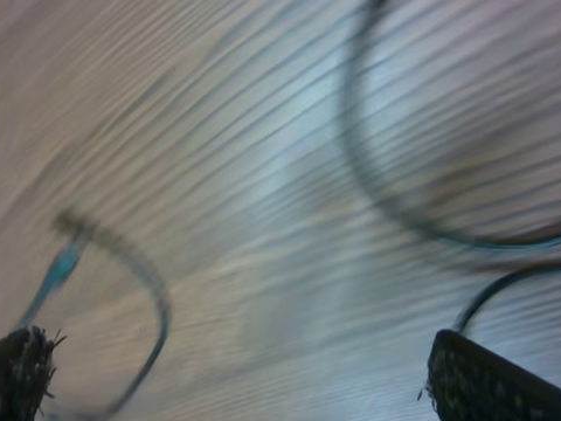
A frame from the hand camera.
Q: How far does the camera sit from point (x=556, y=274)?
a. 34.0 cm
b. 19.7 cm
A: b.
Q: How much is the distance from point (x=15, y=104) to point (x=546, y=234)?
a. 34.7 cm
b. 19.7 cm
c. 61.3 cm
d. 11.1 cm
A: a.
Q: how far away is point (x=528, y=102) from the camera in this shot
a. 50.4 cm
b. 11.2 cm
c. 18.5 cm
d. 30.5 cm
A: c.
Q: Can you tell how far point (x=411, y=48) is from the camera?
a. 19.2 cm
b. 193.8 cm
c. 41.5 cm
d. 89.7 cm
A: a.
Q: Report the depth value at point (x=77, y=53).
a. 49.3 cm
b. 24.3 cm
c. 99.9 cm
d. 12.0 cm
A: b.
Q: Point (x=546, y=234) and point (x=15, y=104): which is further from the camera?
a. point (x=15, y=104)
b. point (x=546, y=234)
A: a.
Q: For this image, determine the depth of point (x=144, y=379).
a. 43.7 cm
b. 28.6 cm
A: b.
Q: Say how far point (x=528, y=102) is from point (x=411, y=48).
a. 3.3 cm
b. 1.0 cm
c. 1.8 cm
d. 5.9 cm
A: d.
